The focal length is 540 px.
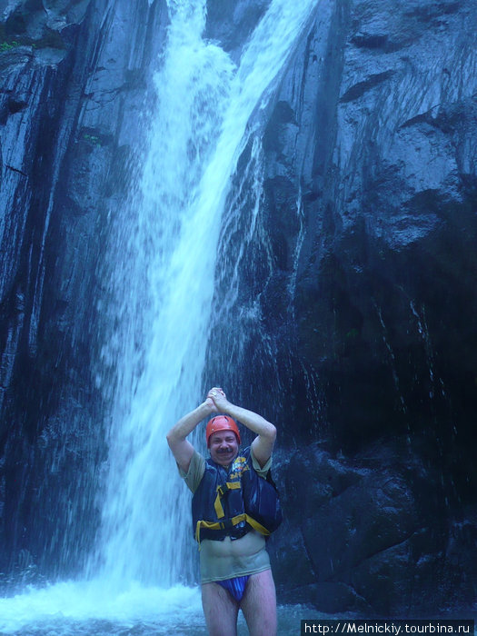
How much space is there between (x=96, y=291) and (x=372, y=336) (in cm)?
600

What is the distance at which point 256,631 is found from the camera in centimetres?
324

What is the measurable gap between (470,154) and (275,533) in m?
6.17

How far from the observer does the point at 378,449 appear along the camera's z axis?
25.1 feet

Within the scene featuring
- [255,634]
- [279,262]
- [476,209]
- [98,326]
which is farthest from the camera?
[98,326]

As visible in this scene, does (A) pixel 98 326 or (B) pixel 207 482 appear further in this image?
(A) pixel 98 326

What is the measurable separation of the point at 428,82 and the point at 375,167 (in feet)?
5.23

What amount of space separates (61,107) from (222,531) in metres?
11.2

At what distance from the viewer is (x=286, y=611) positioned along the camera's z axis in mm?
7266

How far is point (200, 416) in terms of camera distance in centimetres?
354

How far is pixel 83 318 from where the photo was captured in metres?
10.8

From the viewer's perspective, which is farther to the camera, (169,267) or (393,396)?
(169,267)

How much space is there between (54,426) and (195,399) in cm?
292

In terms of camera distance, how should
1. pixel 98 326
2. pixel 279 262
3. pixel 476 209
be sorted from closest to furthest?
pixel 476 209, pixel 279 262, pixel 98 326

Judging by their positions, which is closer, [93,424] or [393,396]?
[393,396]

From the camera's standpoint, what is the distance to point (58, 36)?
12.4m

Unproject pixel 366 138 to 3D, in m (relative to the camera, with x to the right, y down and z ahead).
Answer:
(1.97, -2.76, 8.27)

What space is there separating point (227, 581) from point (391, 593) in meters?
4.45

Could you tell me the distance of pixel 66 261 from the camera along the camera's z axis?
11.1 meters

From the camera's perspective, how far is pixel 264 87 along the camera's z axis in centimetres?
1218

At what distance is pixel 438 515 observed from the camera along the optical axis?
7207 mm

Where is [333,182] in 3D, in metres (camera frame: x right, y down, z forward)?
(1.50, -2.13, 8.43)

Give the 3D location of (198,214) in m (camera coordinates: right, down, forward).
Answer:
(-0.85, -2.20, 11.46)
